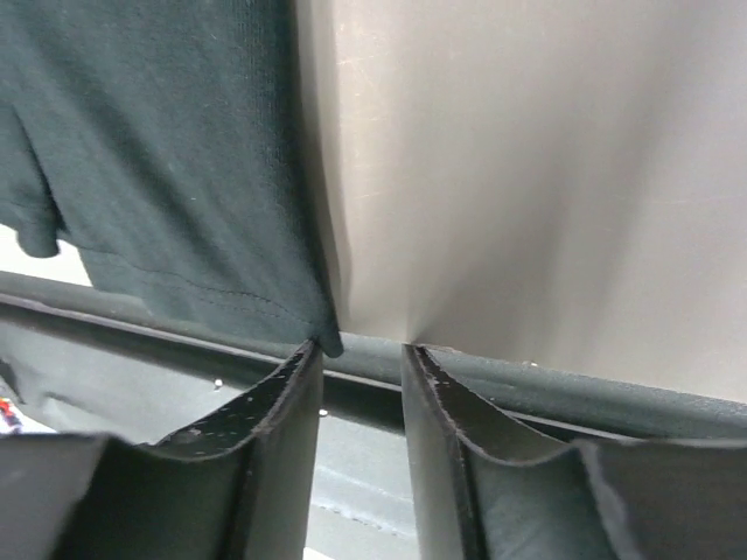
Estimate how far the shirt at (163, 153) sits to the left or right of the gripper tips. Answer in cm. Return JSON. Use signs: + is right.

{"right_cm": -5}

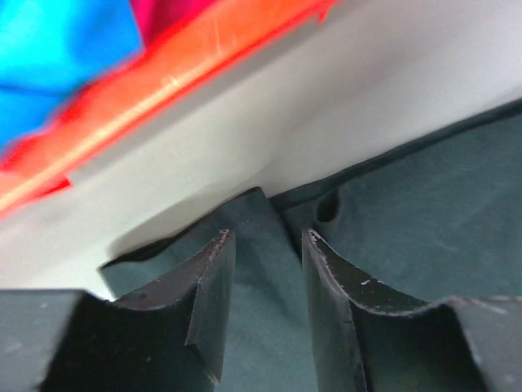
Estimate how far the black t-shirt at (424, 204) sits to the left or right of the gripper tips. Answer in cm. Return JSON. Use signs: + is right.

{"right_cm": 8}

